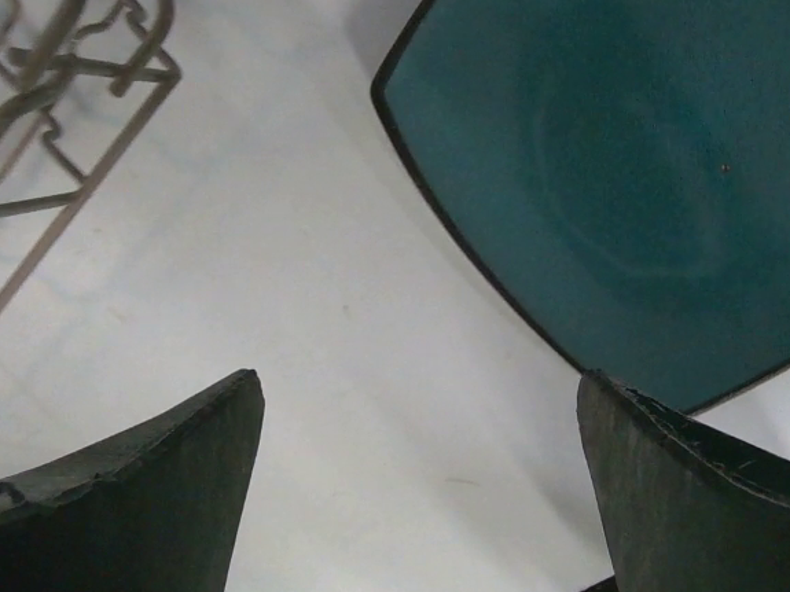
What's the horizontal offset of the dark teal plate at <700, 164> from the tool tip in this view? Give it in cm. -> 9.7 centimetres to the right
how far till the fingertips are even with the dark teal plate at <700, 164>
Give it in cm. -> roughly 8.6 centimetres
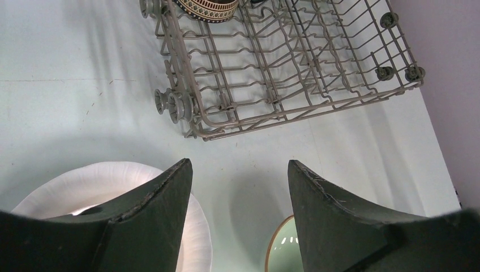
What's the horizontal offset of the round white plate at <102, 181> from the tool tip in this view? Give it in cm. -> 13.0 centimetres to the left
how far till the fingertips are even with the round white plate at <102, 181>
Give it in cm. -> roughly 3.2 centimetres
